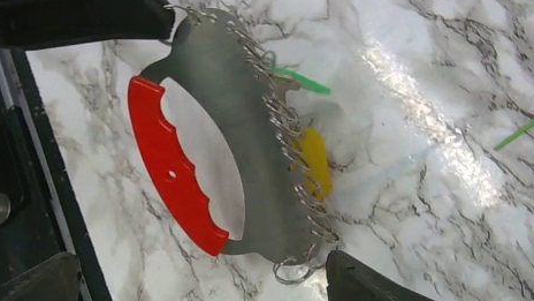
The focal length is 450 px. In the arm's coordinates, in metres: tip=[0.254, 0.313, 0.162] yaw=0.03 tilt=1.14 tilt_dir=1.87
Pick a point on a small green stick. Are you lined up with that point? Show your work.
Small green stick: pixel (531, 123)
Where the gripper would land, going straight down: (329, 275)
Offset right in the image ≈ 0.111 m
Offset up in the image ≈ 0.074 m
Image right, in the arm's axes = (cos(yaw), sin(yaw)) = (cos(0.03), sin(0.03)) = (1.000, 0.030)
Image up, in the arm's axes = (-sin(yaw), cos(yaw)) = (-0.030, 1.000)
Move = offset right × image right + offset up × image up = 0.111 × (1.000, 0.030) + 0.074 × (-0.030, 1.000) = (0.109, 0.077) m
Target = tip + move = (0.254, 0.313) + (0.109, 0.077) = (0.363, 0.390) m
Length of the move = √(0.109² + 0.077²) = 0.133 m
Lined up (within 0.02 m)? 0.133 ≥ 0.02, so no
